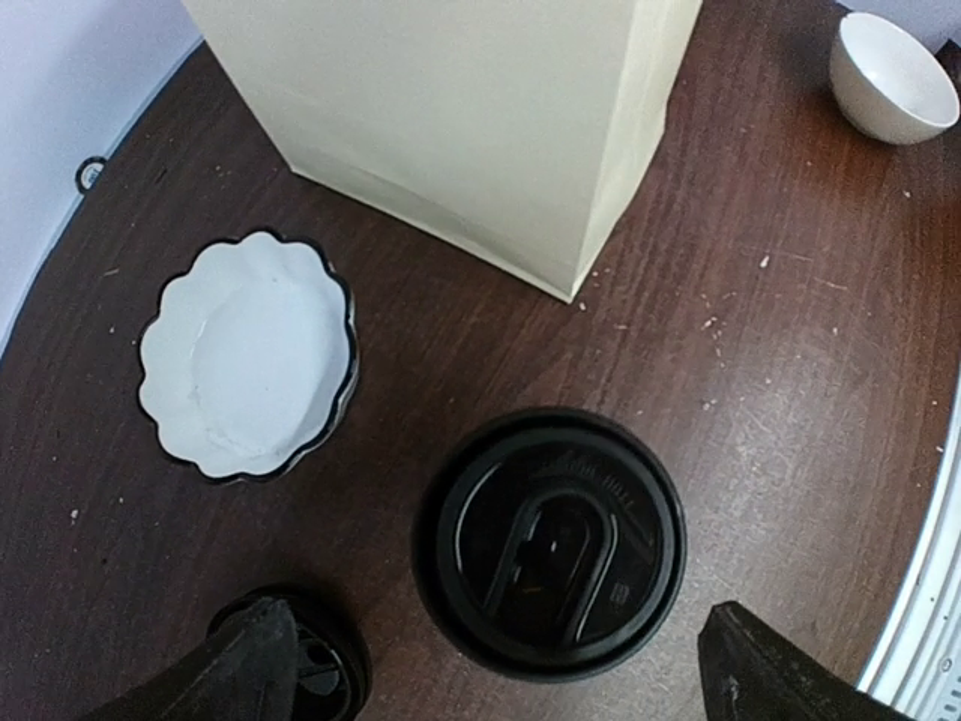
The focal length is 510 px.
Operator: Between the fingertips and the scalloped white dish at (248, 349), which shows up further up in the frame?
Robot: the scalloped white dish at (248, 349)
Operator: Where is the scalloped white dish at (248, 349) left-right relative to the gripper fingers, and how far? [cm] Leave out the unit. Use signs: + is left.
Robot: 14.9
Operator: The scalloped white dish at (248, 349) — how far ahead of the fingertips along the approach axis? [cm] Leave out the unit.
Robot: 19.5
